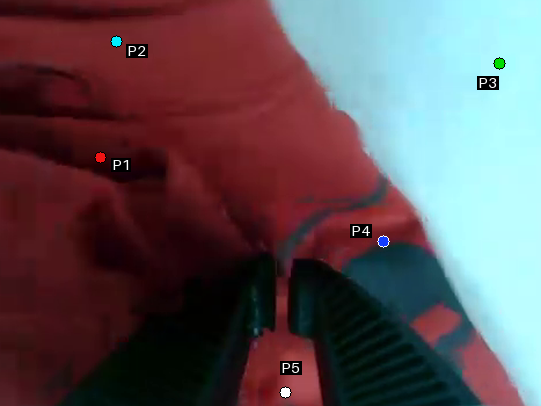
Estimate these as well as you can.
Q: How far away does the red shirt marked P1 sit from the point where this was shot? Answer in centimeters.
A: 12.7
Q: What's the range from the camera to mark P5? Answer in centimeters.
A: 14.0
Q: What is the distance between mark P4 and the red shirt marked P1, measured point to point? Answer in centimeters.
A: 7.5
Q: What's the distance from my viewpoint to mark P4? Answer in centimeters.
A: 13.9
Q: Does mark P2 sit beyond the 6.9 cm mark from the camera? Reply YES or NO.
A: YES
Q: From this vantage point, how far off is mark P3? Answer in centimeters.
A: 13.3
